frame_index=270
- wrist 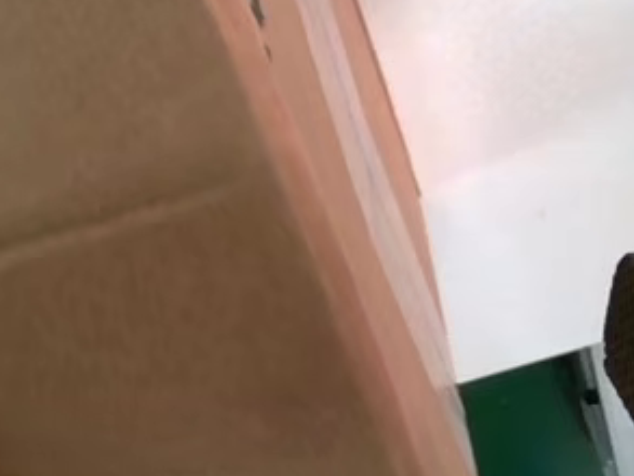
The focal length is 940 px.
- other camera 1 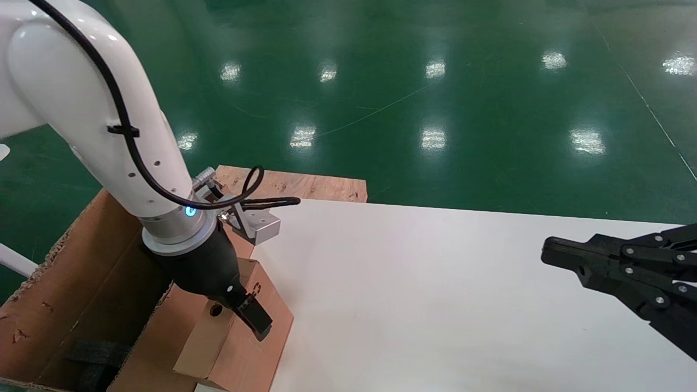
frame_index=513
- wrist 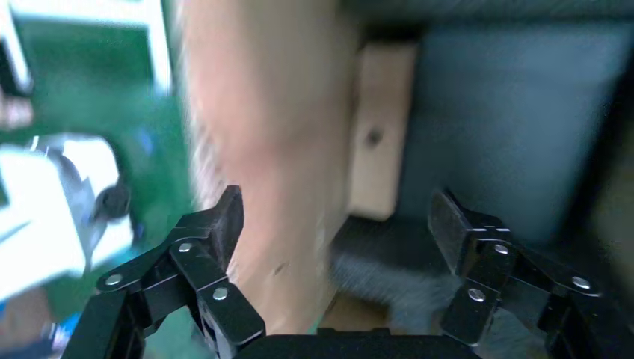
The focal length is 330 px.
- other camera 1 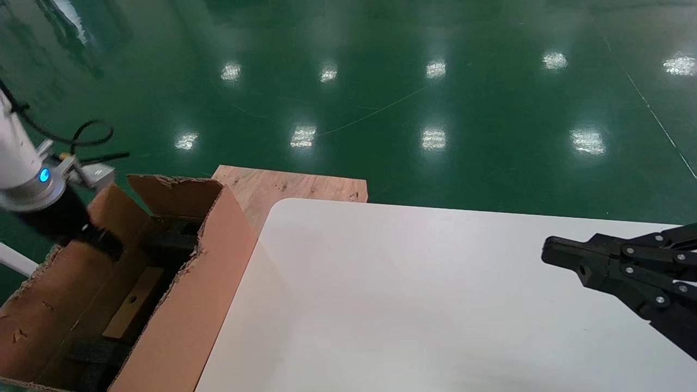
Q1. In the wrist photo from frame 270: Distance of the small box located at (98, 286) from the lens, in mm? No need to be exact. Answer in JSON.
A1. {"value_mm": 100}

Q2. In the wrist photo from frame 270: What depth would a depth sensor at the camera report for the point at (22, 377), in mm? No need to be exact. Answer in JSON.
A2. {"value_mm": 107}

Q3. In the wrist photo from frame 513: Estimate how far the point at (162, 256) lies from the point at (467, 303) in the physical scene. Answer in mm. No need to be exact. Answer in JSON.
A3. {"value_mm": 95}

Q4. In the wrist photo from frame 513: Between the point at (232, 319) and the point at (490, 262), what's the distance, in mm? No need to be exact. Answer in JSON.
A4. {"value_mm": 80}

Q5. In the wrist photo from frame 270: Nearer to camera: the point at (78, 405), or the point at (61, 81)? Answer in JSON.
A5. {"value": "point at (61, 81)"}

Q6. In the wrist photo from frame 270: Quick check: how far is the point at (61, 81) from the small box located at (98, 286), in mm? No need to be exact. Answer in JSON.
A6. {"value_mm": 24}

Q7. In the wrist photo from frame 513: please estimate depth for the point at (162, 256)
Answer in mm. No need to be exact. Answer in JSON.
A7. {"value_mm": 110}

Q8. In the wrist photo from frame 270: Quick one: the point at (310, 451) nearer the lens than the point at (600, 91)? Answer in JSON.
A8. {"value": true}

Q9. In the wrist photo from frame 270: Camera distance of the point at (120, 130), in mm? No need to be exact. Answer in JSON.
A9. {"value_mm": 90}

